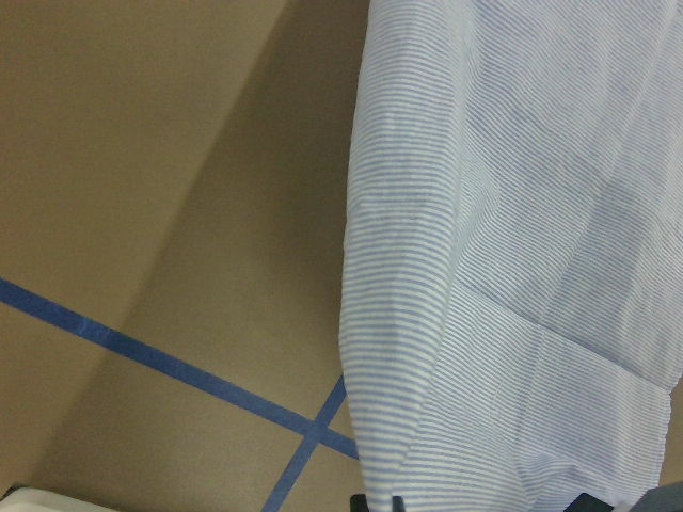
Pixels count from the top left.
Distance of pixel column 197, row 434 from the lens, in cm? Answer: Roughly 26.2 centimetres.
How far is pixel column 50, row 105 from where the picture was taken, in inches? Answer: Roughly 8.8 inches.
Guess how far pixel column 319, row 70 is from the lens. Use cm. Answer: Roughly 25.5 centimetres.
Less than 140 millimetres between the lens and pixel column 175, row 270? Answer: No.
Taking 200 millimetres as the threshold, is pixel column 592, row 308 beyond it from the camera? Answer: Yes.
